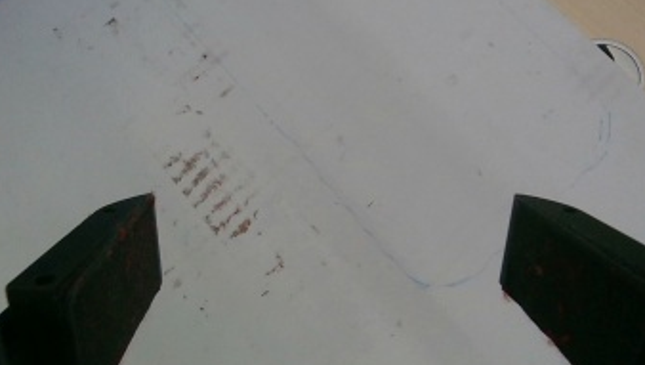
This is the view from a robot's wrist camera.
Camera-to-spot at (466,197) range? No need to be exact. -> around 29cm
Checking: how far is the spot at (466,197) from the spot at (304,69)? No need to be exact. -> around 14cm
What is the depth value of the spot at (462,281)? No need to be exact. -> around 28cm
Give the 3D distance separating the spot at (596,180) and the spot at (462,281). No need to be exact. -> around 12cm
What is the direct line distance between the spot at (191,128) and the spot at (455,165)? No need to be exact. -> around 19cm
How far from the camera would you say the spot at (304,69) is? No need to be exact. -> around 30cm
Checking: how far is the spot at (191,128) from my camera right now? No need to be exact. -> around 29cm
